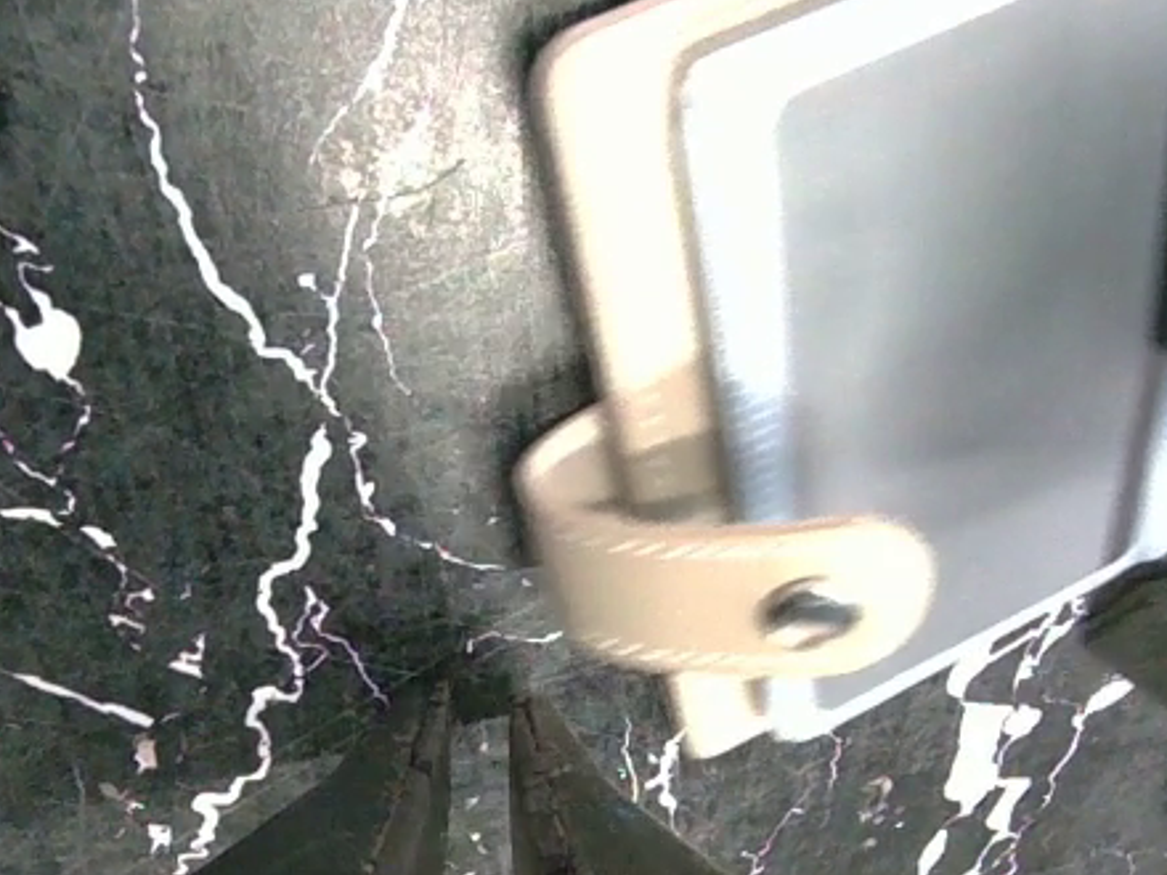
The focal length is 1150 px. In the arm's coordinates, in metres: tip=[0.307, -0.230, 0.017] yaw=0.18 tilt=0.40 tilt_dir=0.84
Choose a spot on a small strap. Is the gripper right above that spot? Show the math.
Small strap: pixel (664, 587)
Going straight down, the gripper lands at: (466, 701)
Error right in the picture ≈ 0.014 m
Error up in the picture ≈ 0.032 m
Picture right, in the arm's axes = (cos(yaw), sin(yaw)) = (cos(0.18), sin(0.18)) = (0.984, 0.179)
Picture up, in the arm's axes = (-sin(yaw), cos(yaw)) = (-0.179, 0.984)
Move = error right * picture right + error up * picture up = 0.014 * (0.984, 0.179) + 0.032 * (-0.179, 0.984) = (0.008, 0.034) m
Goal = tip + move = (0.307, -0.230) + (0.008, 0.034) = (0.315, -0.196) m
Distance to move = sqrt(0.008^2 + 0.034^2) = 0.035 m
Lined up (within 0.02 m)? 0.035 >= 0.02, so no
